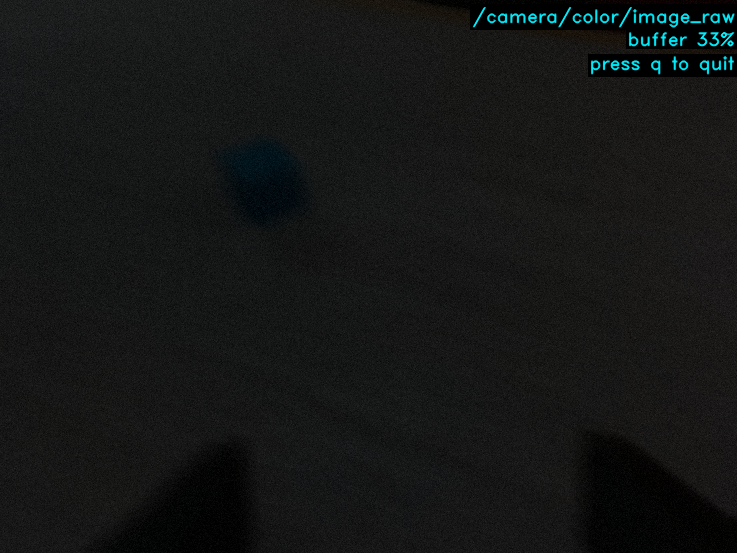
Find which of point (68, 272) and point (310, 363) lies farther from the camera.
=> Point (68, 272).
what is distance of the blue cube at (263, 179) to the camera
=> 18.8 in.
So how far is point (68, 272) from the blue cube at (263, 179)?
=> 5.5 in.
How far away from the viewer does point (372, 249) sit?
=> 18.7 in.
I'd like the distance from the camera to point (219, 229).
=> 19.6 in.
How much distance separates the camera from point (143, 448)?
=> 14.7 in.
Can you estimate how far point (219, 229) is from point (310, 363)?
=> 5.6 in.
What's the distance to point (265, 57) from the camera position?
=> 26.5 in.
